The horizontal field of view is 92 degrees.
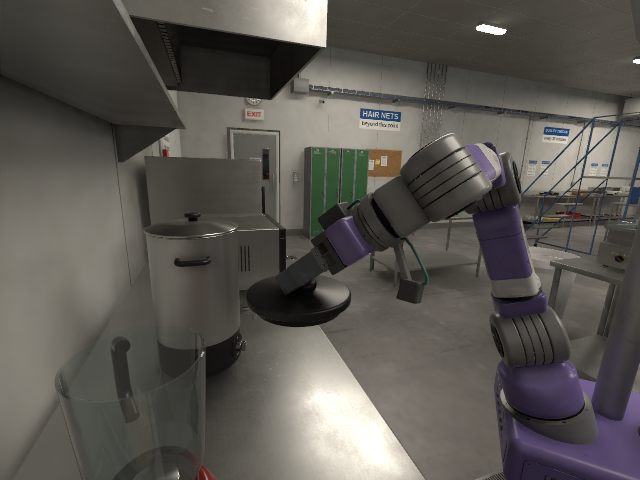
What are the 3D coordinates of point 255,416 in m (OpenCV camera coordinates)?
(-0.148, 0.406, 0.712)

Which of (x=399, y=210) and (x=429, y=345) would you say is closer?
(x=399, y=210)

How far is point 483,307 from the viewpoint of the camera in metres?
3.335

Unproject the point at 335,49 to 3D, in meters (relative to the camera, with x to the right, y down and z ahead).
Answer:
(0.302, -3.709, 6.027)

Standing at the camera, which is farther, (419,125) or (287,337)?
(419,125)

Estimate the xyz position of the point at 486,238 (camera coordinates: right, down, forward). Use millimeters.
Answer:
(307, -3, 570)

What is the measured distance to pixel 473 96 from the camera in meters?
7.329

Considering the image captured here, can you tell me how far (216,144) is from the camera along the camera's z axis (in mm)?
5692

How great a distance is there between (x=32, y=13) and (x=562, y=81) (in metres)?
10.551

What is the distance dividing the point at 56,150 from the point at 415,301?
3.596ft

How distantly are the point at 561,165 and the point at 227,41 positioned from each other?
9912 millimetres

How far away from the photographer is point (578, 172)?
9144 millimetres

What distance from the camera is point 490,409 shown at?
1904 mm

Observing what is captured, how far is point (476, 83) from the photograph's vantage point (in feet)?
23.874

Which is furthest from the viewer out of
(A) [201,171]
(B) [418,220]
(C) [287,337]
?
(A) [201,171]

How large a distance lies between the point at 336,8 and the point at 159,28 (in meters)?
3.887

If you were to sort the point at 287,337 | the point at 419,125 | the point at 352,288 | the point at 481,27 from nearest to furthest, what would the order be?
the point at 287,337 → the point at 352,288 → the point at 481,27 → the point at 419,125

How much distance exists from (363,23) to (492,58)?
10.437 ft

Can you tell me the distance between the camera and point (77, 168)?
1.047 meters

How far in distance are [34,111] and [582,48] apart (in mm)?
8143

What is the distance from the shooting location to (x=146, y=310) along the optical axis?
1.209m

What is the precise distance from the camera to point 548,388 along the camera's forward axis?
0.582 meters

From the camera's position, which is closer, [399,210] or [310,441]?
[399,210]
